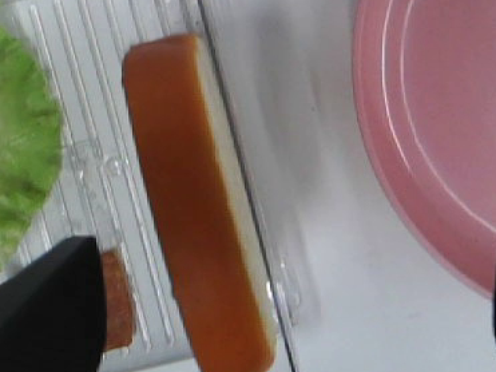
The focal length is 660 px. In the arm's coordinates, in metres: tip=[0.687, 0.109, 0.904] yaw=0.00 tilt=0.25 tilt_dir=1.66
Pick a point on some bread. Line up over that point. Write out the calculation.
Bread: at (199, 217)
Where the gripper would land: (298, 132)
Gap right in the image ≈ -0.023 m
Gap up in the image ≈ 0.000 m
Image right, in the arm's axes = (cos(yaw), sin(yaw)) = (cos(0.00), sin(0.00)) = (1.000, 0.000)
Image up, in the arm's axes = (-sin(yaw), cos(yaw)) = (0.000, 1.000)
Move = gap right · image right + gap up · image up = -0.023 · (1.000, 0.000) + 0.000 · (0.000, 1.000) = (-0.023, 0.000) m
Target = tip + move = (0.687, 0.109) + (-0.023, 0.000) = (0.664, 0.109) m
Length of the move = √((-0.023)² + 0.000²) = 0.023 m
Lined up before the move (within 0.02 m)? 0.023 ≥ 0.02, so no
